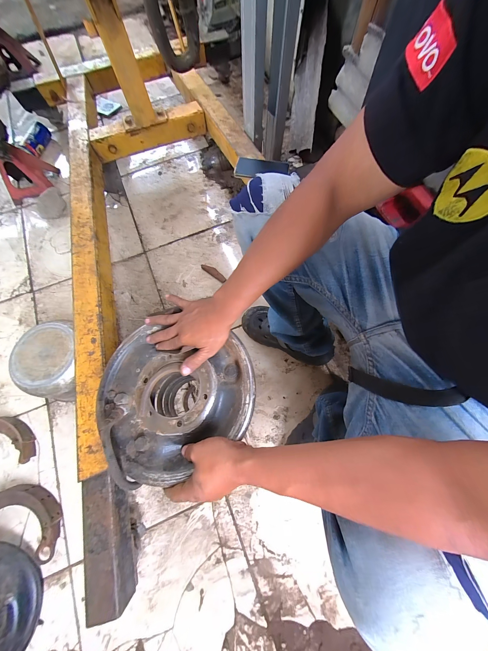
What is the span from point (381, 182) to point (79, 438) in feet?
2.17

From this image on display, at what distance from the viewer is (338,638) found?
49.4cm

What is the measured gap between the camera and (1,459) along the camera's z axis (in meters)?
0.60

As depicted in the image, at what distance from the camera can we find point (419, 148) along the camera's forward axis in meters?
0.18

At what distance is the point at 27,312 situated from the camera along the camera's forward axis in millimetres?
724

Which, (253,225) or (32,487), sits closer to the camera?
(253,225)

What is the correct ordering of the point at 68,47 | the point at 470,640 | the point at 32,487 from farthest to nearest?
the point at 68,47, the point at 32,487, the point at 470,640

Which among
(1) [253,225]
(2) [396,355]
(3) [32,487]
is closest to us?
(2) [396,355]

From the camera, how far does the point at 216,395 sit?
368mm

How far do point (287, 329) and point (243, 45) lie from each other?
748 millimetres

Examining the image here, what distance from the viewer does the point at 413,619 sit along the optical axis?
17.9 centimetres

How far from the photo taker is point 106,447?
0.31m

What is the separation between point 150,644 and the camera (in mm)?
490

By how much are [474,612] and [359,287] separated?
33.5cm

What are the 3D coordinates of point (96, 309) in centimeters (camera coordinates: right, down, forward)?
(-37.1, -4.1, 55.6)

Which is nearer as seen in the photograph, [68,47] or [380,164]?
[380,164]

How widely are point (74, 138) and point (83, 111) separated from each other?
13.4 centimetres

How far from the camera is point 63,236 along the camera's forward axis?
806 millimetres

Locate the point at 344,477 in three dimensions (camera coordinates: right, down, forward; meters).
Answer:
(0.100, 0.152, 0.221)

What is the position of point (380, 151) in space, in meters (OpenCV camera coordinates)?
(0.122, -0.155, 0.197)

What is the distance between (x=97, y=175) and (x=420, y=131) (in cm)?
90.1

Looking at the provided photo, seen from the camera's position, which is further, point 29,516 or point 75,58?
point 75,58

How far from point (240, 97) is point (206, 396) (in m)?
1.35
